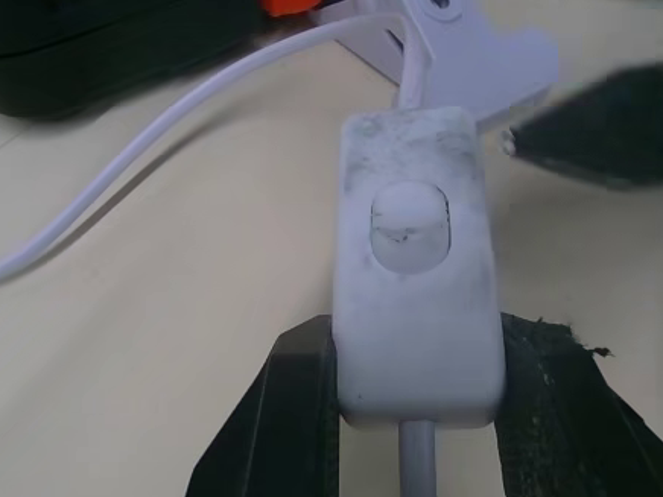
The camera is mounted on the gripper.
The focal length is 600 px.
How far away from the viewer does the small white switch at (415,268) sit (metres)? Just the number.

0.085

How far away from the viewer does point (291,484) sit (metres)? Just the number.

0.061

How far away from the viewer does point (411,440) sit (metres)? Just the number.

0.081

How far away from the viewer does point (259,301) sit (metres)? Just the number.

0.177

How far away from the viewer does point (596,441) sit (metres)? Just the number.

0.061

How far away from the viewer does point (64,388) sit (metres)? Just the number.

0.164

